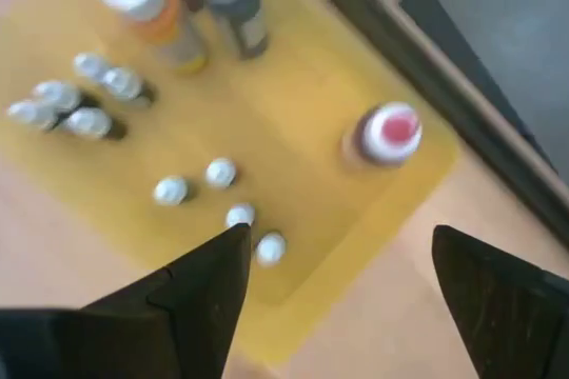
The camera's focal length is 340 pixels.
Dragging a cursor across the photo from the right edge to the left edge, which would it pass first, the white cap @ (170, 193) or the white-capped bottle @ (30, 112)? the white cap
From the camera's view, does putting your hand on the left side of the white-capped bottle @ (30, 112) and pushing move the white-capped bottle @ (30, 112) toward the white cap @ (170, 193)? yes
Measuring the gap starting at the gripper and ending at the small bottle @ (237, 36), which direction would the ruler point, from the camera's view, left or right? left
